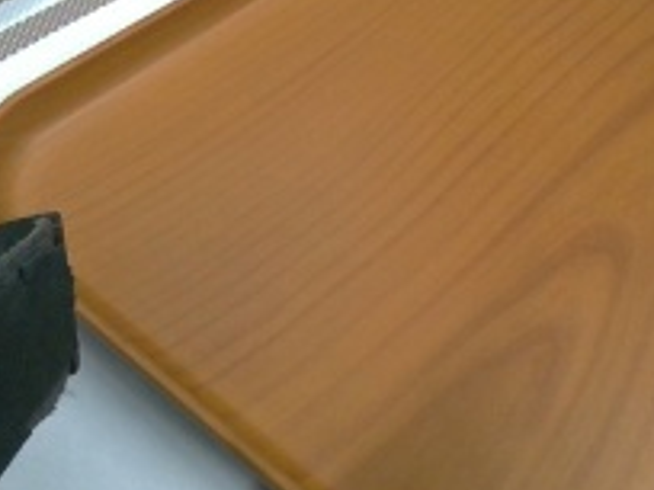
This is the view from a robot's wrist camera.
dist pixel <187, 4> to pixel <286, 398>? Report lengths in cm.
12.8
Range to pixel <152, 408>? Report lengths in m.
0.155
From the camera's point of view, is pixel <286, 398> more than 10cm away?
Yes
